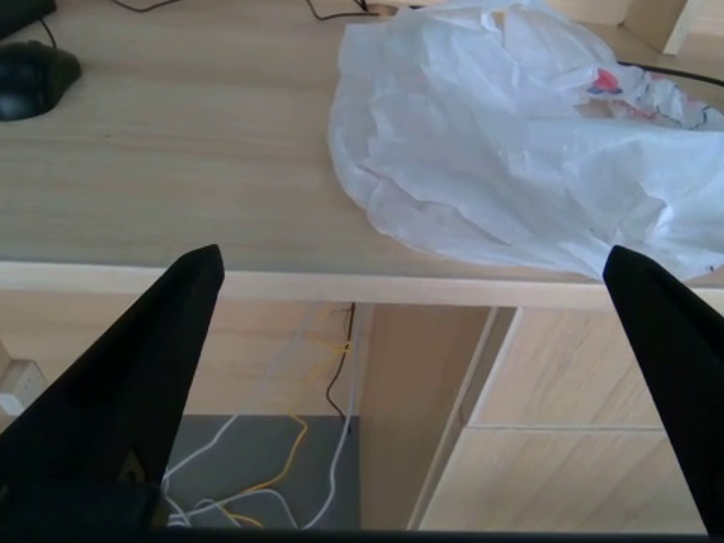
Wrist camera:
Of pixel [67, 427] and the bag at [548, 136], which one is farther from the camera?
bag at [548, 136]

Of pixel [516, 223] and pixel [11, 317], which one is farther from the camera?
pixel [11, 317]

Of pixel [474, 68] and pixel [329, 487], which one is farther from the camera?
pixel [329, 487]

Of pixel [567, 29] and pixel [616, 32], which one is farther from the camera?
pixel [616, 32]

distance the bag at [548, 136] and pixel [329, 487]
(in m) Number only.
1.084

